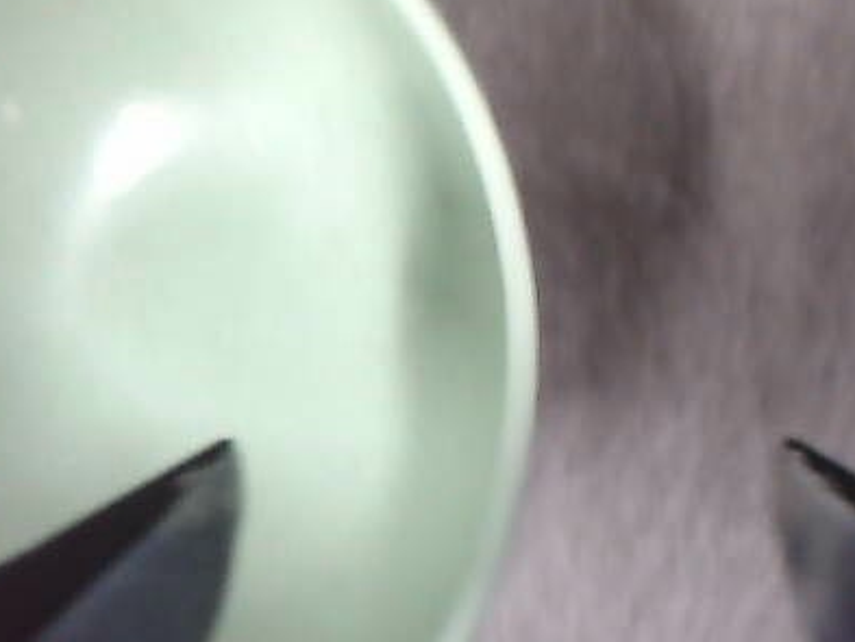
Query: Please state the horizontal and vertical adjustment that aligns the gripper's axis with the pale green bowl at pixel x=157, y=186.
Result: 2.6 inches to the left, 0.8 inches up
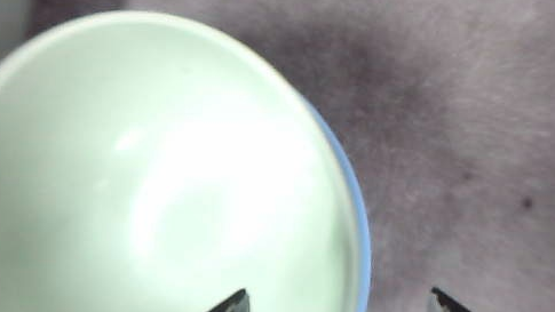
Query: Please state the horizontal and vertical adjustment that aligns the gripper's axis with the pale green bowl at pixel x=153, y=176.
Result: 2.8 inches to the left, 0.4 inches up
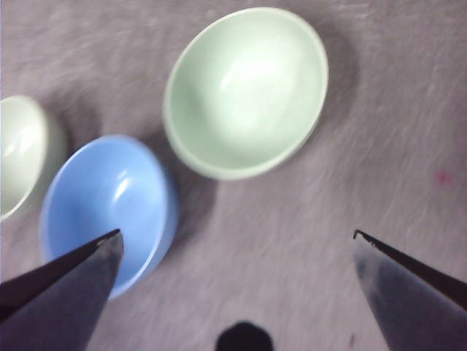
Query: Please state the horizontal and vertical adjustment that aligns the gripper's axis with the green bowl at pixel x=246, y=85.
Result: 0.3 inches to the right, 1.5 inches up
